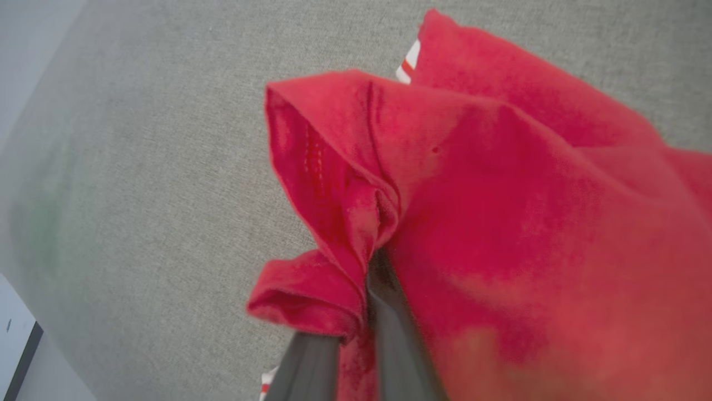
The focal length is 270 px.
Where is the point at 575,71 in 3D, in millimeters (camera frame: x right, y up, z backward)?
(90, 52, -109)

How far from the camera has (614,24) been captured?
11.0 centimetres

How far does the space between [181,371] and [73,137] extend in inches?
9.43

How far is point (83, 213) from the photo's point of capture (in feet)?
0.66

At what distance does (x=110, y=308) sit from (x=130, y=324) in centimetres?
2.5

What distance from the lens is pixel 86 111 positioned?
0.24 m

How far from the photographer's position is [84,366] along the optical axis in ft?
0.57

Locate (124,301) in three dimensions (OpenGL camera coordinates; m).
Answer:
(-0.147, -0.065, -0.167)

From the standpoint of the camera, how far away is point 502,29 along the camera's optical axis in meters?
0.12

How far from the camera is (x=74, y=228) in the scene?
8.03 inches

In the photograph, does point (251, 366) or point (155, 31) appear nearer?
point (251, 366)

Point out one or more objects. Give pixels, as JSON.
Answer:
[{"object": "garment", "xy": [501, 194]}]

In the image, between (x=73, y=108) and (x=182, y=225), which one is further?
(x=73, y=108)

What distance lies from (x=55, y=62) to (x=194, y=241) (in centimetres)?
41.8

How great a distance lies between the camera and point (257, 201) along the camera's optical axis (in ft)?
0.47

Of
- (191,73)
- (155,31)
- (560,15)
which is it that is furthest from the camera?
(155,31)

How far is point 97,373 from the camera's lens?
6.64 inches

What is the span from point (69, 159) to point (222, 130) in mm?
184
